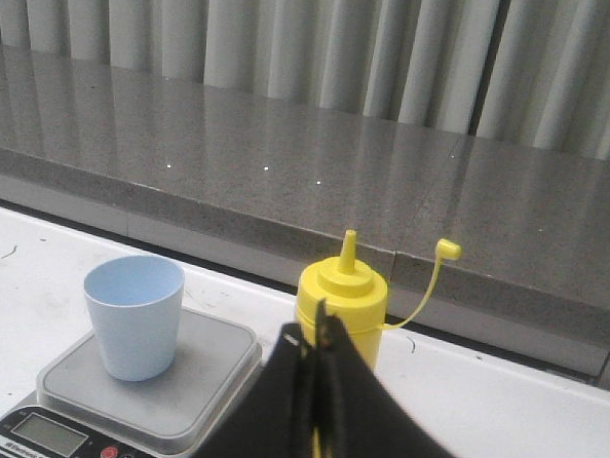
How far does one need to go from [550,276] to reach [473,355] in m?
0.116

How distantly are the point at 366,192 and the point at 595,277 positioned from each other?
0.292 m

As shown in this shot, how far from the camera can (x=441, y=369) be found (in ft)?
1.725

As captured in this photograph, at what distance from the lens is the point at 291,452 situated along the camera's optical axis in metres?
0.067

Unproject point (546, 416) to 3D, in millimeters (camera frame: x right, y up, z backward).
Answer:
(227, -176, -482)

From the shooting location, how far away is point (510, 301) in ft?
1.705

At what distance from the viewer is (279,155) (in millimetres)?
810

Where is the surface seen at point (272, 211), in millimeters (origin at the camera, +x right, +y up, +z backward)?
(-39, 22, -610)

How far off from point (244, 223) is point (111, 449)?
29.1cm

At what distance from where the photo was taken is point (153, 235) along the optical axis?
2.209 ft

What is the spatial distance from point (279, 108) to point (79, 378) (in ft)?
2.635

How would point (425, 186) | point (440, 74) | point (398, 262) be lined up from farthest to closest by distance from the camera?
1. point (440, 74)
2. point (425, 186)
3. point (398, 262)

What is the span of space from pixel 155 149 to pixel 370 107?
560 millimetres

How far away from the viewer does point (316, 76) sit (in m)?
1.193

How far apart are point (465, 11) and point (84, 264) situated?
2.816ft

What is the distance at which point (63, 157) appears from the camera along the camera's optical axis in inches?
27.29

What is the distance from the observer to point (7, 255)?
0.636 metres

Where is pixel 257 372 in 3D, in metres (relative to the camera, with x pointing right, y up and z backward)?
(-0.046, -0.137, -0.486)

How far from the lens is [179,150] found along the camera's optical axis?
77.6 centimetres

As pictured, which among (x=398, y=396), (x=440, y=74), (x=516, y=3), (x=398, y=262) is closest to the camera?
(x=398, y=396)

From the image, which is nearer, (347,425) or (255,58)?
(347,425)

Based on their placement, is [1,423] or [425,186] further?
[425,186]

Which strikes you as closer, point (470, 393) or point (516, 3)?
point (470, 393)
